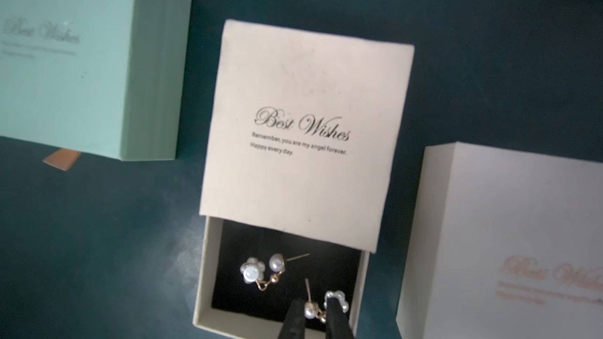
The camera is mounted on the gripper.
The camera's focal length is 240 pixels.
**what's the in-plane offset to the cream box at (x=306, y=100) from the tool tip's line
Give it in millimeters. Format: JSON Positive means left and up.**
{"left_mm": 5, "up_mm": 71}

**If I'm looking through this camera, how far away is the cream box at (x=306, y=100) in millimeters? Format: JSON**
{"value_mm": 103}

